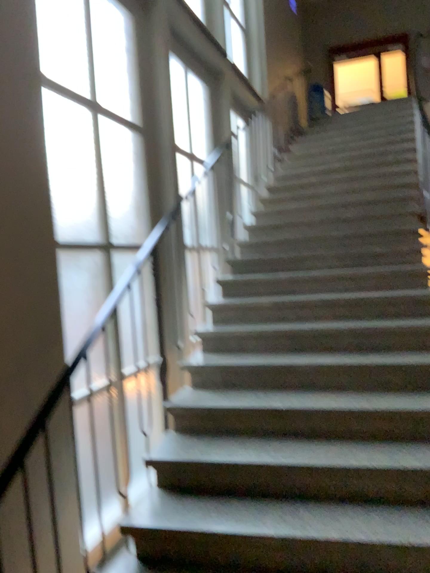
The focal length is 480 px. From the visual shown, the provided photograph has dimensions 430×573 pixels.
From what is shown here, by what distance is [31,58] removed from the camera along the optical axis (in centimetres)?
206

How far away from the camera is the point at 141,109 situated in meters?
3.69

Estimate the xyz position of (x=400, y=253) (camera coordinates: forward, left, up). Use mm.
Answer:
(3637, -1412, 206)

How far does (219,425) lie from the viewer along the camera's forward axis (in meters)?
2.54

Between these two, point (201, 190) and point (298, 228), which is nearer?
point (201, 190)

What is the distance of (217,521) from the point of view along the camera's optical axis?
2.00 meters

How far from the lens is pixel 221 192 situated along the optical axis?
467cm

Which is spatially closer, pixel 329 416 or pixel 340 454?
pixel 340 454

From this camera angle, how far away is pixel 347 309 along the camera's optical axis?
3236 mm

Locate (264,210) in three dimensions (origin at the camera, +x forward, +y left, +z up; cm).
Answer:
(496, -52, 72)

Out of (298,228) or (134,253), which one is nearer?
(134,253)

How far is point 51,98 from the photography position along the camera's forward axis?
8.84 ft

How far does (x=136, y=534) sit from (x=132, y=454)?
735 mm

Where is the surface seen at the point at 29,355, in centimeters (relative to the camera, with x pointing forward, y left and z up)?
(201, 77, -32)

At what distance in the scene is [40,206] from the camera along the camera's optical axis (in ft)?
6.91

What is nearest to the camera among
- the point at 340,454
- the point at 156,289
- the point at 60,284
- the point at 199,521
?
the point at 199,521

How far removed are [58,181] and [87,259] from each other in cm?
49

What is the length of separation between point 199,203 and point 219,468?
2279 mm

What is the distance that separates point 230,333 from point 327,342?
67cm

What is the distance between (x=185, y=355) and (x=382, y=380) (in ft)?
5.15

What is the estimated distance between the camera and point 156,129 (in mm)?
3695

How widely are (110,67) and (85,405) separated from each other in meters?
2.63

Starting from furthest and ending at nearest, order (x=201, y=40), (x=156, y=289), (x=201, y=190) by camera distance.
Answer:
1. (x=201, y=40)
2. (x=201, y=190)
3. (x=156, y=289)
